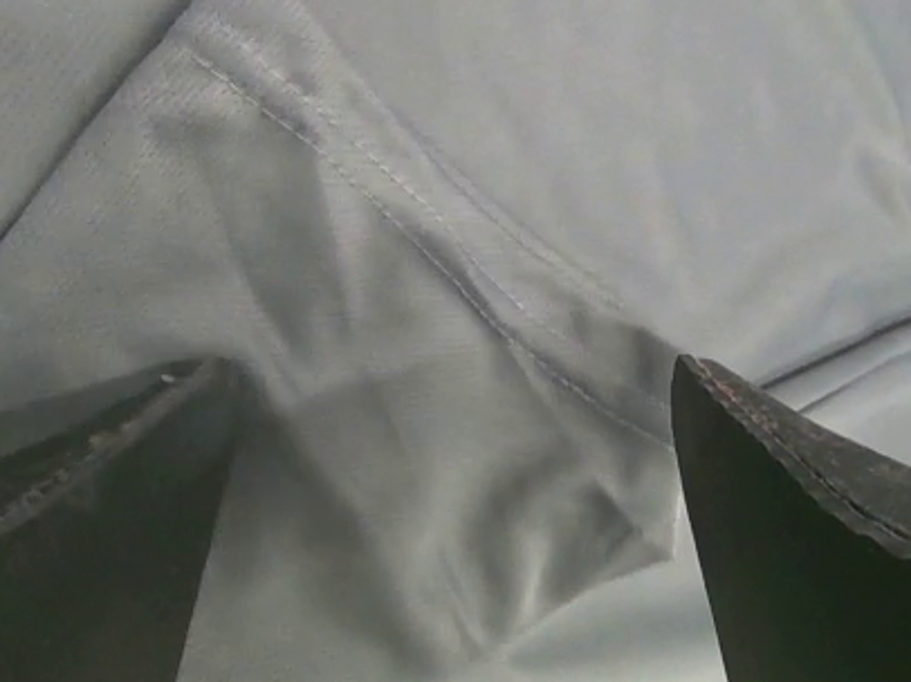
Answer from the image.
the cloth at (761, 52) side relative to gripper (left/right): Right
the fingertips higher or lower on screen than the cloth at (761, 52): Lower
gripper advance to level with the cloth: 111mm
